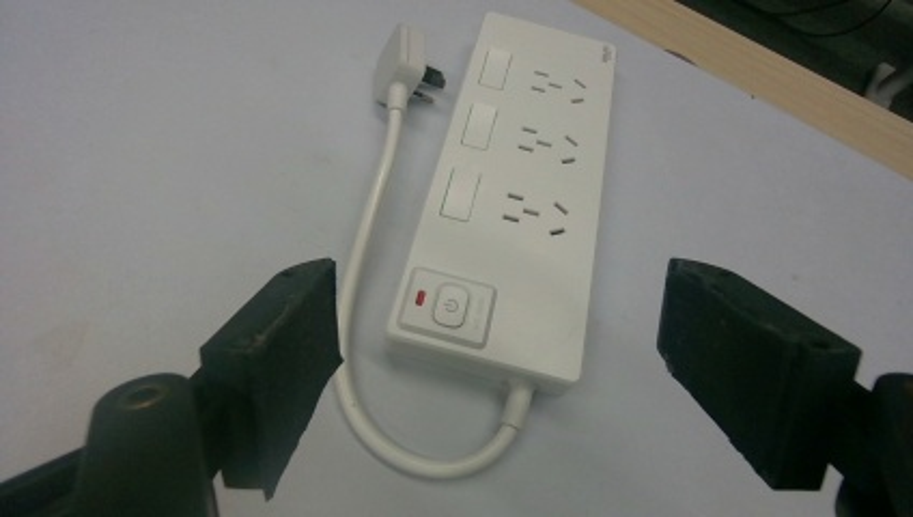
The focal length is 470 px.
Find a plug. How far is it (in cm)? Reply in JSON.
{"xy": [403, 70], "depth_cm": 24.9}
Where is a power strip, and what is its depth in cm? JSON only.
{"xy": [492, 298], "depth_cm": 20.5}
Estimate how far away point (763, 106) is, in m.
0.310
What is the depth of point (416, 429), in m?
0.202
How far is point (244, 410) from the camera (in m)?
0.067
